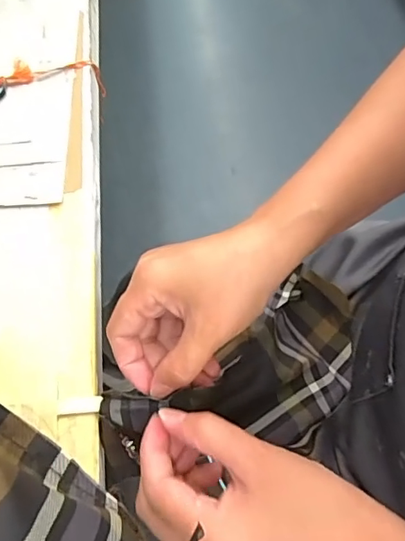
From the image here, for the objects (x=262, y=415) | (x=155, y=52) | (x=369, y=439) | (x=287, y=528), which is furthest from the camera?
(x=155, y=52)

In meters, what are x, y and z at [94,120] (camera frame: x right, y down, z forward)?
(-0.095, -0.130, 0.430)

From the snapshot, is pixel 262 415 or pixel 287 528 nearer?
pixel 287 528

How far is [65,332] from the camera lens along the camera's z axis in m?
0.330

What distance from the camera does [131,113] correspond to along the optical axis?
1.582 meters

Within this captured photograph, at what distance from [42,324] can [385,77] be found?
273 millimetres

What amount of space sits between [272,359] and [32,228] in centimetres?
19.4

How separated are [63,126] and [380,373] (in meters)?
0.325

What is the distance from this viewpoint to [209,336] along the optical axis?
281 mm

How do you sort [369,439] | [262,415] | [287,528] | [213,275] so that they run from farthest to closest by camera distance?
[369,439], [262,415], [213,275], [287,528]

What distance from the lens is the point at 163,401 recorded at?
30.0 cm

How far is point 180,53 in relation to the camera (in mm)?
1844

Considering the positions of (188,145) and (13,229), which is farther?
(188,145)

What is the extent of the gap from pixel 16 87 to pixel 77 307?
221 millimetres

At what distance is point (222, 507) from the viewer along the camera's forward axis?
0.247m

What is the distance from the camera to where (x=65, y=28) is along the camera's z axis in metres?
0.479

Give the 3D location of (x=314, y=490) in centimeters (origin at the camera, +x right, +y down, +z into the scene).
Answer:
(5.2, 10.7, 25.8)

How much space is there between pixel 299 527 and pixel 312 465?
0.032 m

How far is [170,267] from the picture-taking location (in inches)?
11.17

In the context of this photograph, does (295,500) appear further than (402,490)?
No

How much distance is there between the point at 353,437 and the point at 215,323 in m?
0.226

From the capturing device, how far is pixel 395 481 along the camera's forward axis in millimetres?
391

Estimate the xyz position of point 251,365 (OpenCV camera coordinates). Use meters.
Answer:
(0.029, 0.061, 0.337)
